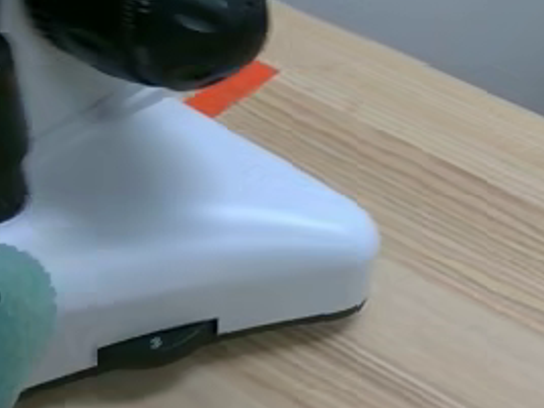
In this image, the depth of the spot at pixel (331, 291) is roughly 0.30 meters.
A straight line from the spot at pixel (331, 291) to the spot at pixel (498, 277) would be 0.09 meters long.
The spot at pixel (514, 279) and the spot at pixel (238, 384) are 0.13 meters apart.
In this image, the depth of the spot at pixel (335, 159) is roughly 0.40 meters.
Measured from the camera, the farther of the spot at pixel (238, 384) and the spot at pixel (498, 277) is the spot at pixel (498, 277).
The spot at pixel (514, 279) appears at a camera distance of 0.34 meters.
distance from the spot at pixel (335, 159) to the spot at pixel (445, 384) is roughly 0.14 meters
